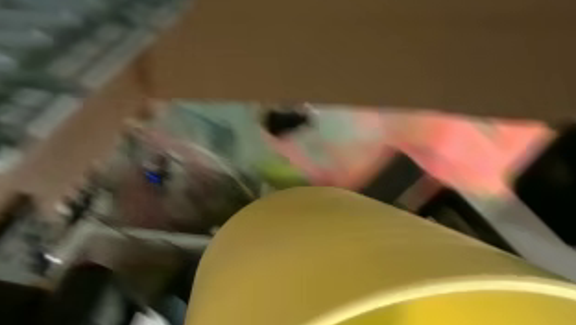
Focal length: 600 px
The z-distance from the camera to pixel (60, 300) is 17 in.
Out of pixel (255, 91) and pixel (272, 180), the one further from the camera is pixel (272, 180).
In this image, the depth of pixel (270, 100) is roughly 36 in.
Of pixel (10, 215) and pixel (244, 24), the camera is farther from pixel (244, 24).
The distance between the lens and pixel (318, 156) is 101 in.
